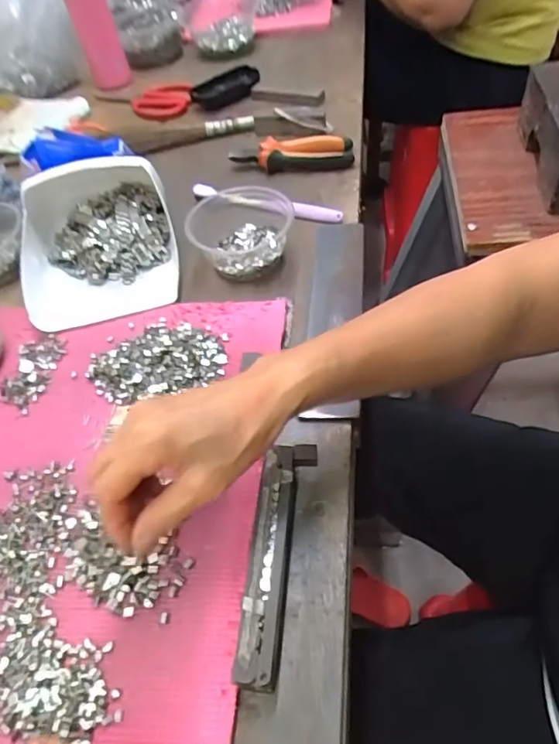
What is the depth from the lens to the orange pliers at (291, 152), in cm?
64.2
